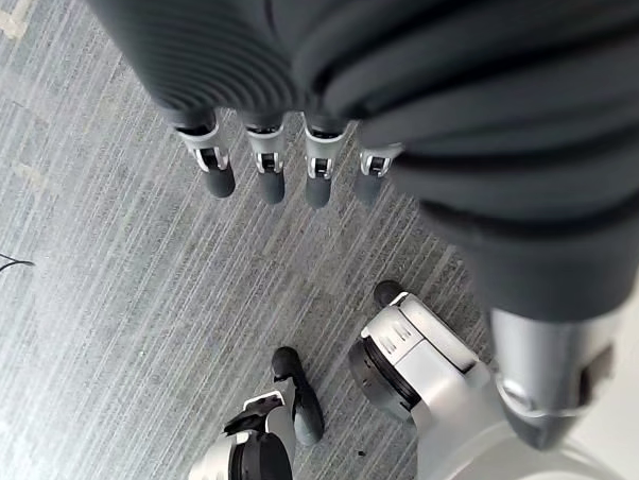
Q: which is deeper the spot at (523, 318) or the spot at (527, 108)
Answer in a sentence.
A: Looking at the spot at (523, 318) and the spot at (527, 108), the one further back is the spot at (523, 318).
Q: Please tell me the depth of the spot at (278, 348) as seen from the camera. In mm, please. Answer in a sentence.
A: The spot at (278, 348) appears at a camera distance of 652 mm.
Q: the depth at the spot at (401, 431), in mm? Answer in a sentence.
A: The photo places the spot at (401, 431) at a depth of 596 mm.
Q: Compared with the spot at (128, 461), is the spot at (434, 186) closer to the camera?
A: yes
